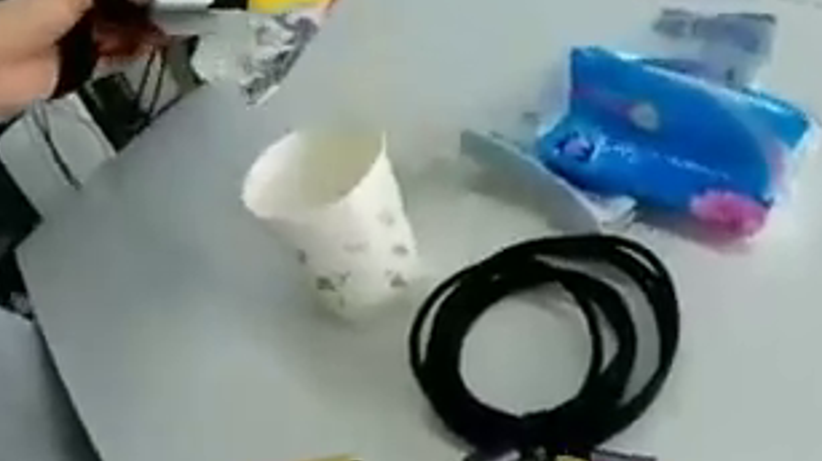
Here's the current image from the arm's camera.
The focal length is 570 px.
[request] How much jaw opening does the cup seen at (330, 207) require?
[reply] approx. 0.052 meters
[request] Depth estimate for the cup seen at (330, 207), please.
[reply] approx. 0.214 meters
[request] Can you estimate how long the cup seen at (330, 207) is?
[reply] approx. 0.094 meters
